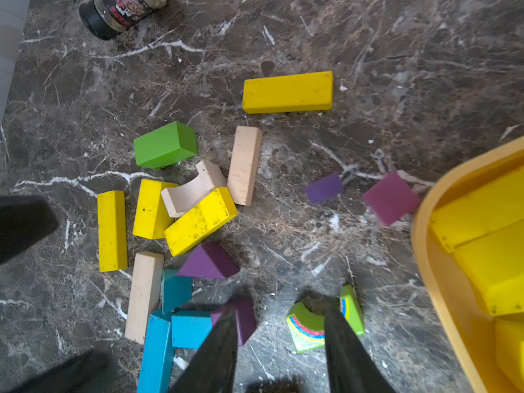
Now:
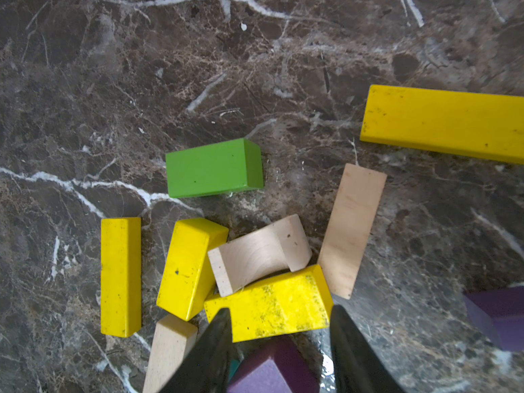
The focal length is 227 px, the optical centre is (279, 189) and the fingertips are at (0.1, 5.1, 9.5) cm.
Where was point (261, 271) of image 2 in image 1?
[196, 202]
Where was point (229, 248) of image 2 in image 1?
[175, 189]
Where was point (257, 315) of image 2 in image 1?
[193, 225]
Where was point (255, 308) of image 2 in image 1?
[191, 221]
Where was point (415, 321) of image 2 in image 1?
[288, 214]
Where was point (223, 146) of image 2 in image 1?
[165, 127]
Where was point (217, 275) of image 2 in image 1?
[166, 204]
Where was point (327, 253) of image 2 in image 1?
[231, 180]
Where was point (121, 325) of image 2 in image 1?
[113, 262]
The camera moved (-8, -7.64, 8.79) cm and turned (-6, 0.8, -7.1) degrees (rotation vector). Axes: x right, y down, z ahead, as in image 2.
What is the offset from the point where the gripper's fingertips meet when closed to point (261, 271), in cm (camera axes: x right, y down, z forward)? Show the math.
Same point in image 1: (196, 202)
Lens distortion: small
With the camera's turn undone = (196, 202) rotated by (6, -0.8, 7.1) degrees = (193, 168)
Disparity in y = 168 − 271 = -103 px
Pixels from centre = 168 − 189 = -21 px
Depth = (focal length × move down − pixels from centre × move ahead) ÷ disparity = (227 × (-7.64) − (-21) × 8.79) ÷ (-103) = (-1734.28 − (-184.59)) ÷ (-103) = -1549.69 ÷ (-103) = 15.0 cm
Right of the camera ≈ -1.2 cm
Down from the camera ≈ 5.1 cm
Offset = (right, down, depth) − fingertips = (-1.2, 5.1, 15.0) − (0.1, 5.1, 9.5) = (-1.3, 0.0, 5.5) cm
Is that point where the fingertips would close? no
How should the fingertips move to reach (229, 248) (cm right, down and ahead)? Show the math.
Same point in image 1: (175, 189)
Lens distortion: small
With the camera's turn undone = (175, 189) rotated by (6, -0.8, 7.1) degrees = (173, 152)
Disparity in y = 152 − 248 = -96 px
Pixels from centre = 152 − 189 = -37 px
Depth = (focal length × move down − pixels from centre × move ahead) ÷ disparity = (227 × (-7.64) − (-37) × 8.79) ÷ (-96) = (-1734.28 − (-325.23)) ÷ (-96) = -1409.05 ÷ (-96) = 14.7 cm
Right of the camera ≈ -3.2 cm
Down from the camera ≈ 3.5 cm
Offset = (right, down, depth) − fingertips = (-3.2, 3.5, 14.7) − (0.1, 5.1, 9.5) = (-3.3, -1.6, 5.2) cm
Is that point where the fingertips would close? no
